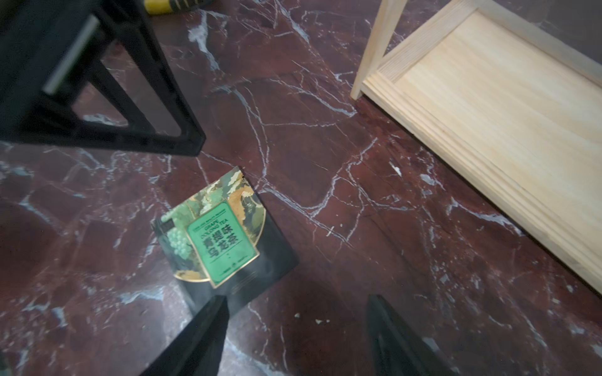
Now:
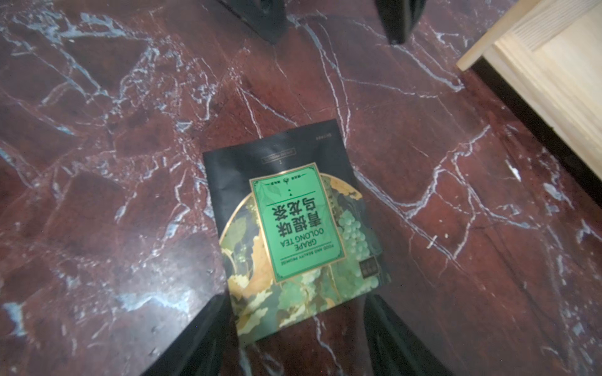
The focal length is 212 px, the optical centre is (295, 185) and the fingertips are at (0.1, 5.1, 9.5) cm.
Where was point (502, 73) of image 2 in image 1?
[374, 100]
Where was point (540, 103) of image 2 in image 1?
[400, 118]
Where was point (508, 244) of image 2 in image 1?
[389, 224]
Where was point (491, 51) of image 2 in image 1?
[363, 87]
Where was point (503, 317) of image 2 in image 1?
[383, 277]
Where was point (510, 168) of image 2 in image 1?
[393, 167]
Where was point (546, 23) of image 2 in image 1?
[405, 57]
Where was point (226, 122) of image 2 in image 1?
[182, 172]
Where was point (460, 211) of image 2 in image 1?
[352, 206]
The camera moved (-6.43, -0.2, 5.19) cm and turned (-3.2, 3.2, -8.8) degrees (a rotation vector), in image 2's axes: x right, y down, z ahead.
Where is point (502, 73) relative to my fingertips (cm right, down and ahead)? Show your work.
Same point in image 1: (374, 100)
Lens distortion: small
Corrected for the turn = (374, 100) rotated by (3.2, -3.2, 8.8) degrees = (375, 100)
Parallax in x = 375 − 502 = -127 px
Pixels from centre = 375 − 295 = 80 px
Depth = (focal length × move right − pixels from centre × move ahead) ÷ parallax = (212 × (-6.43) − 80 × 5.19) ÷ (-127) = (-1363.16 − 415.2) ÷ (-127) = -1778.36 ÷ (-127) = 14.0 cm
Right of the camera ≈ 13.7 cm
Down from the camera ≈ -6.9 cm
From the fingertips = (right, down, depth) − fingertips = (13.7, -6.9, 14.0) − (0.1, 5.1, 9.5) = (13.6, -12.0, 4.5) cm
Would the fingertips close on that exact spot? no
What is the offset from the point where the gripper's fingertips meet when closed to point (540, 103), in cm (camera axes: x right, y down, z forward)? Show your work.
Same point in image 1: (400, 118)
Lens distortion: small
Corrected for the turn = (400, 118) rotated by (3.2, -3.2, 8.8) degrees = (397, 123)
Parallax in x = 397 − 540 = -143 px
Pixels from centre = 397 − 295 = 102 px
Depth = (focal length × move right − pixels from centre × move ahead) ÷ parallax = (212 × (-6.43) − 102 × 5.19) ÷ (-143) = (-1363.16 − 529.38) ÷ (-143) = -1892.54 ÷ (-143) = 13.2 cm
Right of the camera ≈ 15.4 cm
Down from the camera ≈ -4.8 cm
From the fingertips = (right, down, depth) − fingertips = (15.4, -4.8, 13.2) − (0.1, 5.1, 9.5) = (15.3, -9.9, 3.7) cm
Would the fingertips close on that exact spot? no
